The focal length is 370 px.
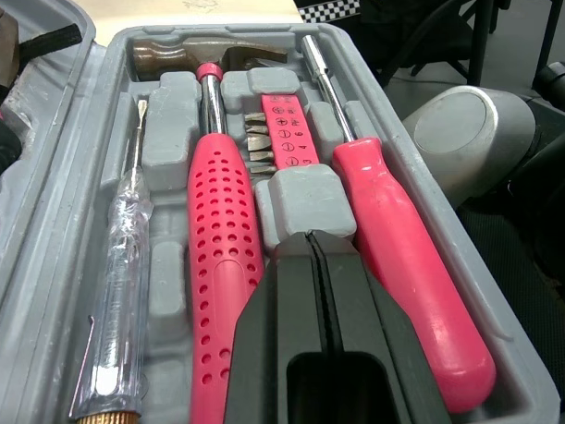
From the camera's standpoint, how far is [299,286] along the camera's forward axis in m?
0.07

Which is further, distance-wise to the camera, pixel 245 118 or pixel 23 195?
pixel 245 118

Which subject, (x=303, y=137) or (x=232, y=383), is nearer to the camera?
(x=232, y=383)

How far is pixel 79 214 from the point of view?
103 mm

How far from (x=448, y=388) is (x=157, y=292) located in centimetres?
7.4

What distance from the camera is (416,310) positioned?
8.9 cm

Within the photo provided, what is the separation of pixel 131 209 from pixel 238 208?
0.03 metres

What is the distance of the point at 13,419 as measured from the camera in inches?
2.77

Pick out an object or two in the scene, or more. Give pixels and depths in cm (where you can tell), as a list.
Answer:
- pink screwdriver (402, 248): 10.0 cm
- hammer (222, 229): 10.3 cm
- clear tester screwdriver (116, 276)

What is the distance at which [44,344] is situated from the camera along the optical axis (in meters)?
0.08

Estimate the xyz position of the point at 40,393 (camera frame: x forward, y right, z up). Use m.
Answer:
(0.075, -0.050, -0.038)

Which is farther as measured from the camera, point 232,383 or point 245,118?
point 245,118

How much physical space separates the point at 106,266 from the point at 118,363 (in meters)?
0.03

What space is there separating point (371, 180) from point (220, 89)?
78 millimetres

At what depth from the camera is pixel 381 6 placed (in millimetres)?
807

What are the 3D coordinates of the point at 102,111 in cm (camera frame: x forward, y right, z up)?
(13.1, -6.6, 3.7)

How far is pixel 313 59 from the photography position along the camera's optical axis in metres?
0.17

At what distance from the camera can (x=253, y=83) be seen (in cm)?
15.1
